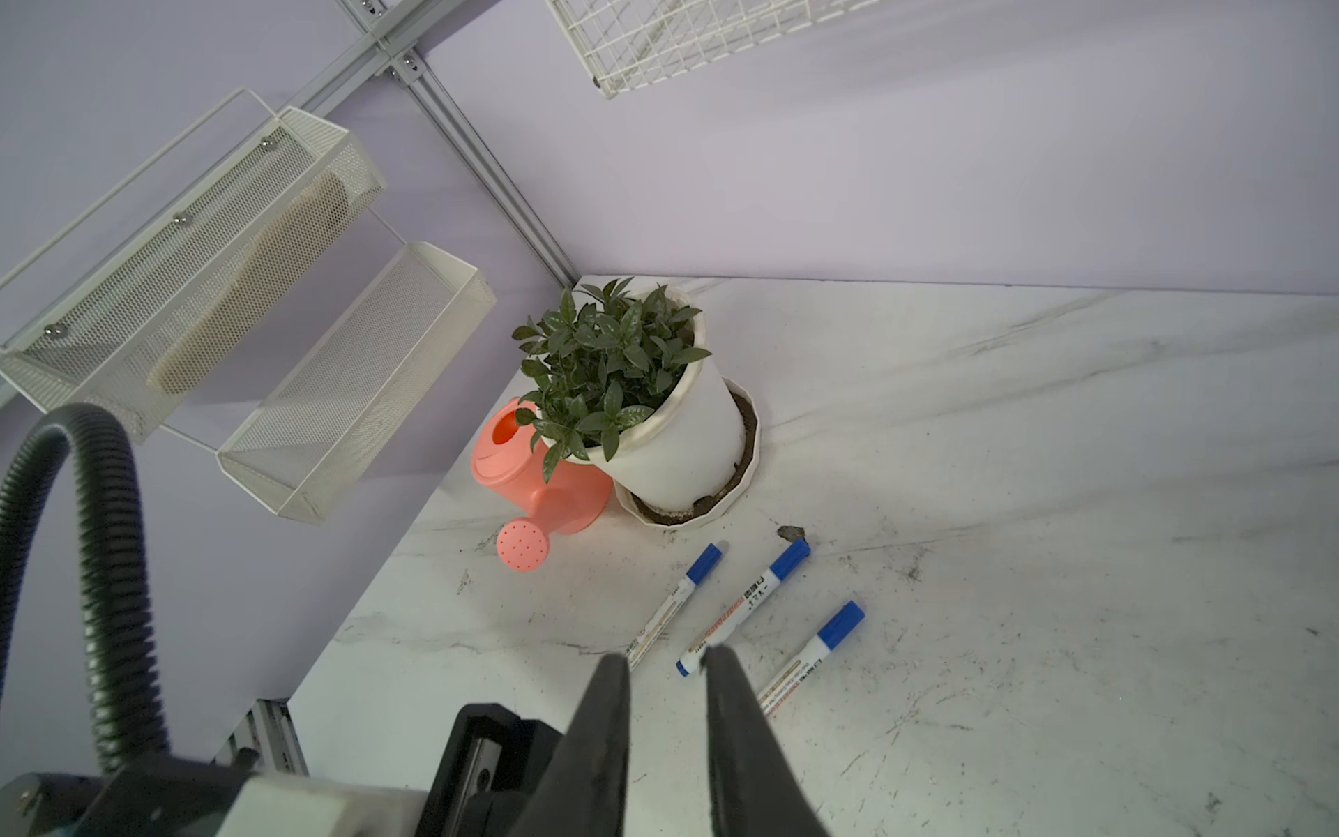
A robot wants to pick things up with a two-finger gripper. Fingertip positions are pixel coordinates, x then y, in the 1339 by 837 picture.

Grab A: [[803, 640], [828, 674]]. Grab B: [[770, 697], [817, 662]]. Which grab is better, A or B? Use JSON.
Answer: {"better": "A", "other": "too_narrow"}

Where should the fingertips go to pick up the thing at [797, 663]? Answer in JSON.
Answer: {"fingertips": [[798, 636], [833, 680]]}

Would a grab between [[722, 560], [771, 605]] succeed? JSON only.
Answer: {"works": false, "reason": "blocked"}

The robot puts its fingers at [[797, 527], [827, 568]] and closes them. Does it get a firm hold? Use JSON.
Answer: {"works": false, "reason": "off_balance"}

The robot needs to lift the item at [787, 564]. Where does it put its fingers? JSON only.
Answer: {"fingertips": [[747, 581], [774, 614]]}

